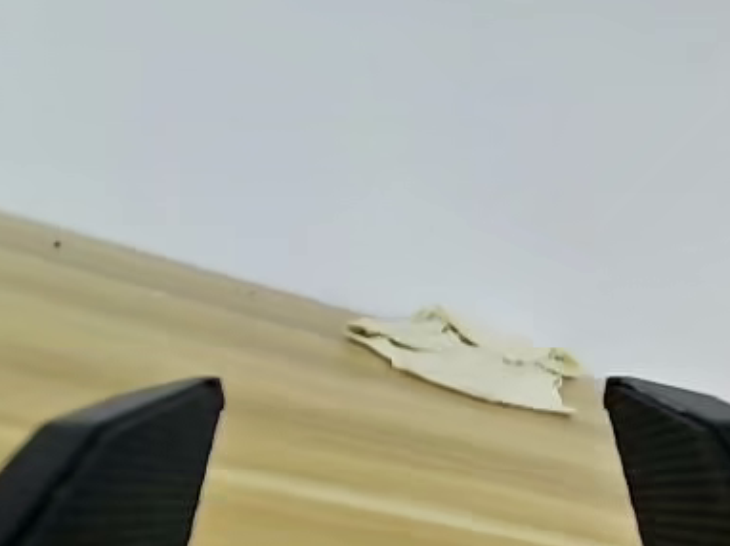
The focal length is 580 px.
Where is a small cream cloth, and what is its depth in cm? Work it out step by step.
Location: (436, 346)
Opposite edges: (361, 319), (558, 387)
Size in the image = sqrt((558 - 361)**2 + (387 - 319)**2) = 208 px
True size ~ 21.0 cm
Distance from the camera = focal length * true size / size in the image = 580 * 21.0 / 208 = 58.6 cm
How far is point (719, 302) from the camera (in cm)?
62.9
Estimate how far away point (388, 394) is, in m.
0.464
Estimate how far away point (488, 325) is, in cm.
59.8
